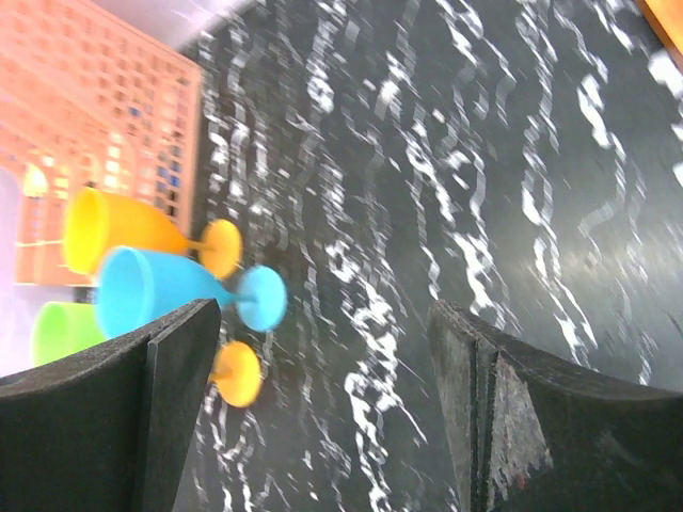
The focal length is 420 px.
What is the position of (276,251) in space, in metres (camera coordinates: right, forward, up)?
(-0.075, 0.480, 0.010)

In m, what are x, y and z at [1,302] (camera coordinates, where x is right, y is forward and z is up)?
(-0.557, 0.678, -0.069)

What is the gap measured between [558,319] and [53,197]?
72.1 cm

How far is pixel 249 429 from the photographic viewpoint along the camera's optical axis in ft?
1.56

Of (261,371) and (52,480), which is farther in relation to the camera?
(261,371)

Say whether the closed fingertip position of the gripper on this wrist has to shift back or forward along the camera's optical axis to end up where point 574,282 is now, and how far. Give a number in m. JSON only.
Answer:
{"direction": "forward", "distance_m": 0.161}

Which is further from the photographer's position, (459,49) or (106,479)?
(459,49)

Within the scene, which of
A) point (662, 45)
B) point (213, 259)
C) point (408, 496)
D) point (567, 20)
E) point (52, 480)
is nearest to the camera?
point (52, 480)

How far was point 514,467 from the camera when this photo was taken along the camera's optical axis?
0.08 m

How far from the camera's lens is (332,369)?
42.2 cm

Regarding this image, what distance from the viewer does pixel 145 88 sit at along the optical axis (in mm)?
528

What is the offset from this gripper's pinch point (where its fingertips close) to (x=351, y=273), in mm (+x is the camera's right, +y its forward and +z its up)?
(17, 272, 3)

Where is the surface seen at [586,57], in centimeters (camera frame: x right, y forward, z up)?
(18.9, 32.1, 15.7)

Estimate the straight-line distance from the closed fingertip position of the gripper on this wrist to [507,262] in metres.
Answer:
0.24

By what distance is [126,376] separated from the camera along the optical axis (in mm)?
83

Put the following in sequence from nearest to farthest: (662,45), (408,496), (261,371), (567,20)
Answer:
(662,45)
(567,20)
(408,496)
(261,371)

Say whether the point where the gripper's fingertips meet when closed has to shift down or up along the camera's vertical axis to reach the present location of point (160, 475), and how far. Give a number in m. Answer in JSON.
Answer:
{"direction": "down", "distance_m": 0.035}

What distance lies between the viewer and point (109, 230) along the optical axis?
0.38m

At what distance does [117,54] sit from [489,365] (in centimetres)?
57.6

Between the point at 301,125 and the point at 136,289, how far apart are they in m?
0.25

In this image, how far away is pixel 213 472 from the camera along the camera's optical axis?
1.645 ft

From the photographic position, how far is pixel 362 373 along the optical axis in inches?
15.85

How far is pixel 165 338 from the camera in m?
0.10

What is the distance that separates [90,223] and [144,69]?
0.23 m

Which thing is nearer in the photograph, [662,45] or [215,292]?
[662,45]

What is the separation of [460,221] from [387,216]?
72 mm

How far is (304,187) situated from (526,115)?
0.764 feet
